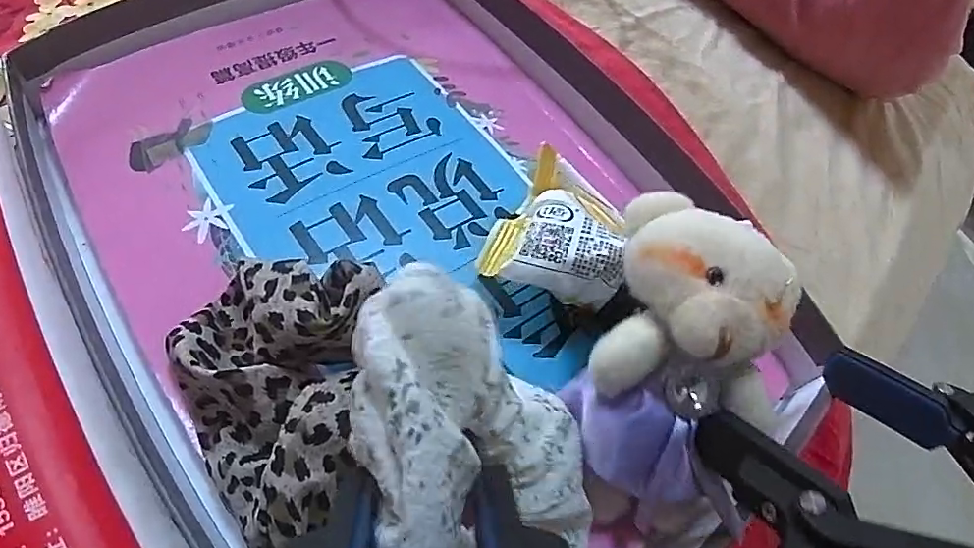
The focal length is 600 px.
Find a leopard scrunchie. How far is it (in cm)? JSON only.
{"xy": [260, 390], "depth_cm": 15.6}
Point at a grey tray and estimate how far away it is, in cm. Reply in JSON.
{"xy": [44, 152], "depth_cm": 19.6}
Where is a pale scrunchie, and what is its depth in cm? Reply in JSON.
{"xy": [437, 419], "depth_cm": 11.9}
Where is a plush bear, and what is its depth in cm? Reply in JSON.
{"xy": [702, 280], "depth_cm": 15.5}
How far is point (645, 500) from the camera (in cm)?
17.1
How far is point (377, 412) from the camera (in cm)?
12.0
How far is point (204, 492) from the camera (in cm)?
16.4
